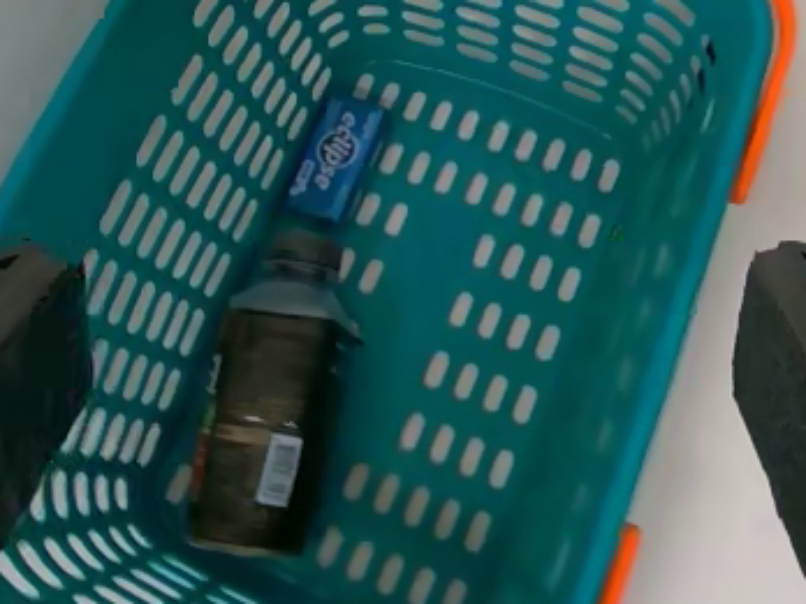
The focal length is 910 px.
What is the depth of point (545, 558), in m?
0.36
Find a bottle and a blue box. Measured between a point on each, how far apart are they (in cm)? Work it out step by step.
Bottle: at (286, 329), depth ≈ 45.7 cm
Blue box: at (343, 140), depth ≈ 53.8 cm
Gap across the image ≈ 10.2 cm
Depth gap = 53.8 - 45.7 = 8.1 cm
Straight-line distance = √(gap across the image² + depth gap²) = √(10.2² + 8.1²) = 13.0 cm
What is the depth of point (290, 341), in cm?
45.5
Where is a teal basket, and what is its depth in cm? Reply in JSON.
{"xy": [559, 31], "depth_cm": 49.6}
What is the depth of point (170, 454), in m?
0.50
